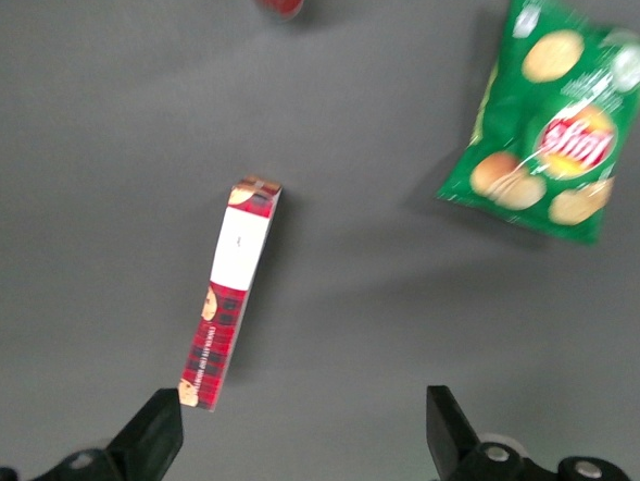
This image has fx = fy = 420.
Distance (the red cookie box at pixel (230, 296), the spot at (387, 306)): 194 millimetres
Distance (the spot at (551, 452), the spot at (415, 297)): 282 millimetres
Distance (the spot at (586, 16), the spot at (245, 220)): 387 millimetres
